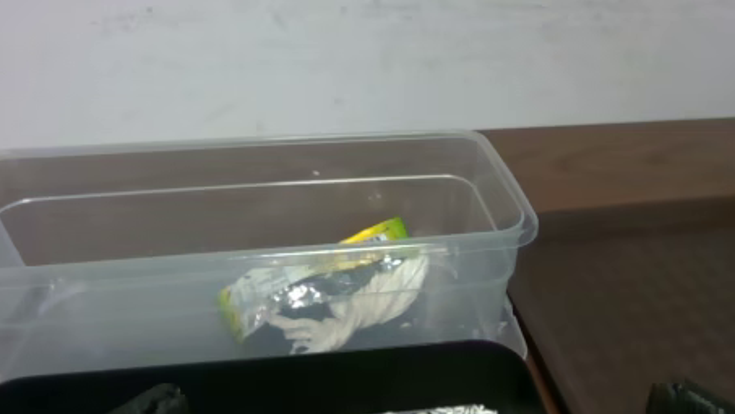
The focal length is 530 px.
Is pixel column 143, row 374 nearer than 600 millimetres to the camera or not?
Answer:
Yes
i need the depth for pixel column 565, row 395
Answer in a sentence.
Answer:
As far as I can tell, pixel column 565, row 395 is 272 millimetres from the camera.
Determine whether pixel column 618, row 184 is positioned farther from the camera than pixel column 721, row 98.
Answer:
No
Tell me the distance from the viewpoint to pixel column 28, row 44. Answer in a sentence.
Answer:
The range from the camera to pixel column 28, row 44 is 536 millimetres.
